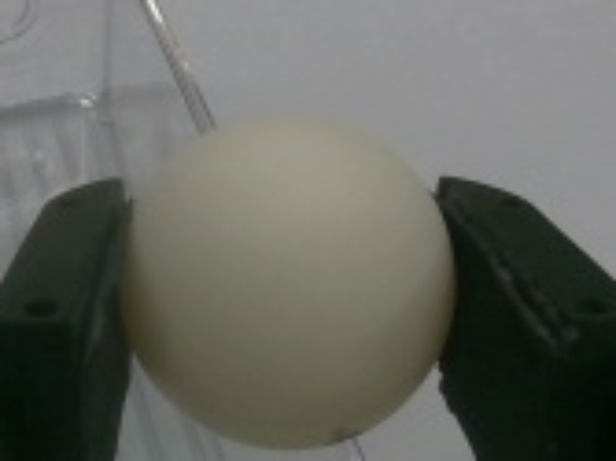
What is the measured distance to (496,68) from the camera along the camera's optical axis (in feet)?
1.019

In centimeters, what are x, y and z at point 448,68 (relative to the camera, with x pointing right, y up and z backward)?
(5.1, 6.1, -30.6)

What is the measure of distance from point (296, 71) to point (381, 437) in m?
0.137

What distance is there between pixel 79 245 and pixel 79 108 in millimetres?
185

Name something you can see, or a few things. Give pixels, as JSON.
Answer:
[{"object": "white ball", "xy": [289, 282]}]

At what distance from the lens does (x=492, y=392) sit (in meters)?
0.084

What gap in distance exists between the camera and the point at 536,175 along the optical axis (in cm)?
28.1

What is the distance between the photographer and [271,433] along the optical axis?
0.084 metres

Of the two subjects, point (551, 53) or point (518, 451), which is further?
point (551, 53)

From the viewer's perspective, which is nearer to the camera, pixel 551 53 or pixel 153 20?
pixel 153 20

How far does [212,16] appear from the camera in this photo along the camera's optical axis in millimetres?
298

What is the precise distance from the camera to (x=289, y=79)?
28.6cm

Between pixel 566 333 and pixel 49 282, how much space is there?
0.158 feet

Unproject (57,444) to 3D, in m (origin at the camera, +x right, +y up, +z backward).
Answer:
(-0.024, -0.020, -0.074)

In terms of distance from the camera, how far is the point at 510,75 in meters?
0.309

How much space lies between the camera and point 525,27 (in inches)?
12.97

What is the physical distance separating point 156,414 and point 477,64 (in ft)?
0.603

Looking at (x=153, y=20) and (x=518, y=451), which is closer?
(x=518, y=451)
